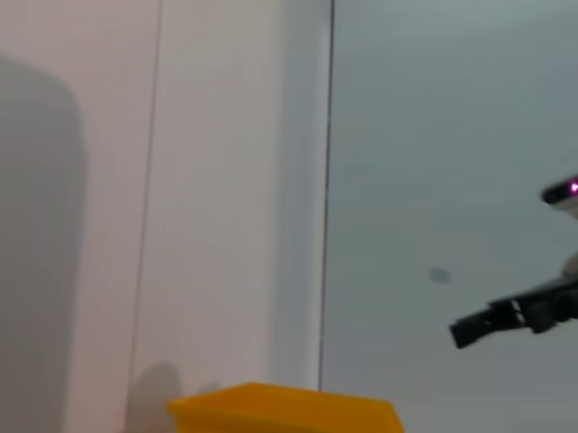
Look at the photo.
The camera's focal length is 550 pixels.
The distance between the lens and the point at (446, 43) is 877 mm.
Relative to the camera, the point at (368, 133) is deeper than the point at (125, 20) by 312 mm.
Measured from the camera, the point at (186, 286) is 673 mm away.
The depth of the point at (529, 91) exceeds that of the point at (60, 410) by 280 mm.
The distance from the camera to the point at (478, 276) is 811 mm.
The point at (446, 43) and the point at (478, 276) are 369 mm apart.
